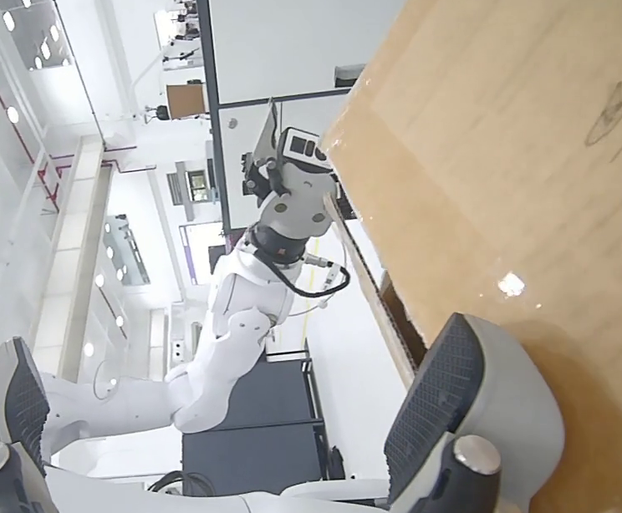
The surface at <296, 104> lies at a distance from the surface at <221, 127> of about 6 in.
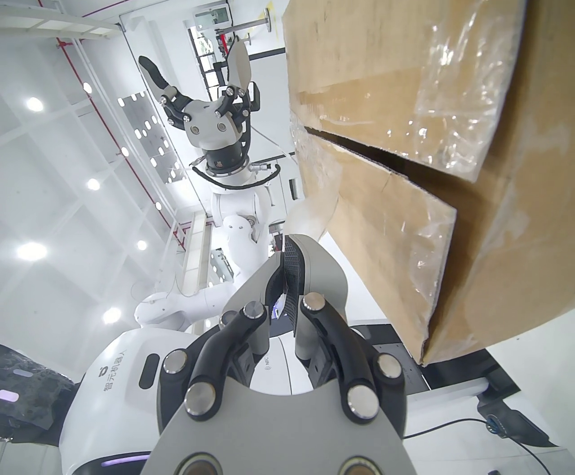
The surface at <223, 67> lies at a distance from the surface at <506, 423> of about 52 in.
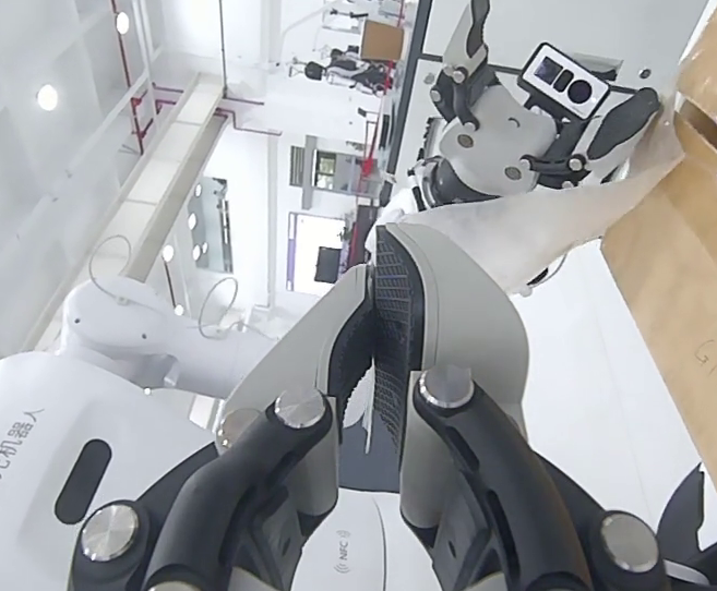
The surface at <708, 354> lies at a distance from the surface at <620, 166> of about 6 in.
